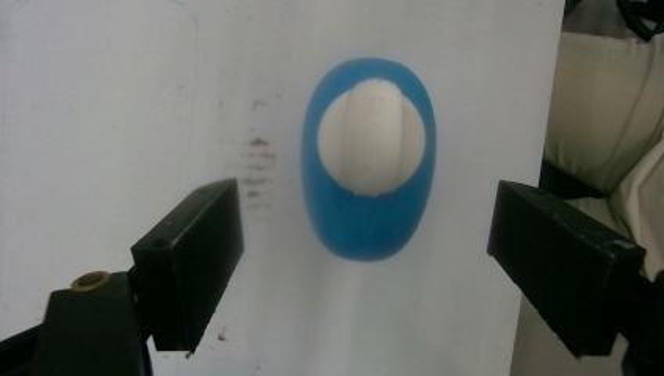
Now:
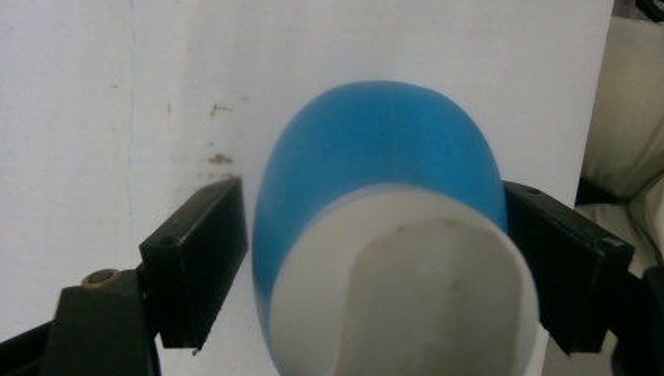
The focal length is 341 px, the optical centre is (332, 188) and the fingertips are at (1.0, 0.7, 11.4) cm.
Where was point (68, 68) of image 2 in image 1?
[147, 73]
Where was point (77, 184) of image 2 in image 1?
[148, 161]
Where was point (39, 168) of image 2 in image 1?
[120, 149]
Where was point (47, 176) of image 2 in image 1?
[125, 155]
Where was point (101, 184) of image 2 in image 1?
[166, 161]
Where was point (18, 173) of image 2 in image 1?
[104, 152]
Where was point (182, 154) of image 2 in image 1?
[229, 138]
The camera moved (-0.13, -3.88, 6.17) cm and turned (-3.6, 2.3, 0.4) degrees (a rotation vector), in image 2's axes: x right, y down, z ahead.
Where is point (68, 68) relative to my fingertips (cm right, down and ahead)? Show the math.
In image 1: (147, 73)
Lens distortion: small
Without the rotation = (147, 73) rotated by (3.6, -2.3, -0.4) degrees = (123, 47)
Shift in x = 123 - 68 = 55 px
Pixels from centre = 123 - 332 = -209 px
Depth = (focal length * move right - pixels from centre * move ahead) / shift = (341 * (-0.13) - (-209) * 6.17) / 55 = (-44.33 - (-1289.53)) / 55 = 1245.2 / 55 = 22.6 cm
Right of the camera ~ -17.7 cm
Down from the camera ~ -8.1 cm
From the fingertips = (right, down, depth) - fingertips = (-17.7, -8.1, 22.6) - (1.0, 0.7, 11.4) = (-18.7, -8.8, 11.2) cm
Between the fingers? no
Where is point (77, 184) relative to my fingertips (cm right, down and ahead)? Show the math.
In image 1: (148, 161)
Lens distortion: small
Without the rotation = (148, 161) rotated by (3.6, -2.3, -0.4) degrees = (128, 140)
Shift in x = 128 - 77 = 51 px
Pixels from centre = 128 - 332 = -204 px
Depth = (focal length * move right - pixels from centre * move ahead) / shift = (341 * (-0.13) - (-204) * 6.17) / 51 = (-44.33 - (-1258.68)) / 51 = 1214.35 / 51 = 23.8 cm
Right of the camera ~ -18.0 cm
Down from the camera ~ -0.3 cm
From the fingertips = (right, down, depth) - fingertips = (-18.0, -0.3, 23.8) - (1.0, 0.7, 11.4) = (-19.0, -1.0, 12.4) cm
Between the fingers? no
